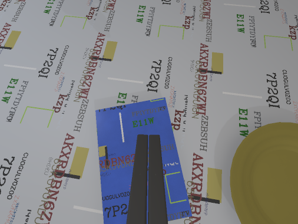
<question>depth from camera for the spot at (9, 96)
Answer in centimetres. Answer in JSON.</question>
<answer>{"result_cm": 26.7}</answer>
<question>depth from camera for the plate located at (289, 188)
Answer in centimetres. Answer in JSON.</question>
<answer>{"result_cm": 19.6}</answer>
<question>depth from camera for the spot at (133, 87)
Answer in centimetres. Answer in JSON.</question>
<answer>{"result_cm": 25.8}</answer>
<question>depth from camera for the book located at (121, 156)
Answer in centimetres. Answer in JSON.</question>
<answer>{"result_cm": 21.3}</answer>
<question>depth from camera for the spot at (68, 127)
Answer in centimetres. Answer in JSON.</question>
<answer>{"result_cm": 24.4}</answer>
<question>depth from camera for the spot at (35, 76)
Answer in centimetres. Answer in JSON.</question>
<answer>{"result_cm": 27.5}</answer>
